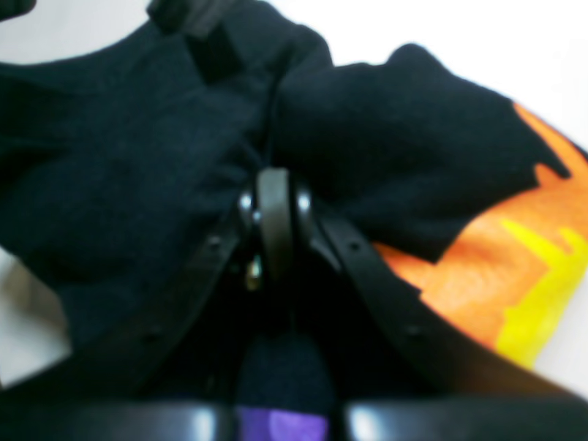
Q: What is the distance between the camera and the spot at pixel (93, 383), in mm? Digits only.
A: 47
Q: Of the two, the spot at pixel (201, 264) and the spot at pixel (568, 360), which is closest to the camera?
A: spot at pixel (201, 264)
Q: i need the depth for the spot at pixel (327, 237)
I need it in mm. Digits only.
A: 88
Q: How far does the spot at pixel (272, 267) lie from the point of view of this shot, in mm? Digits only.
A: 97
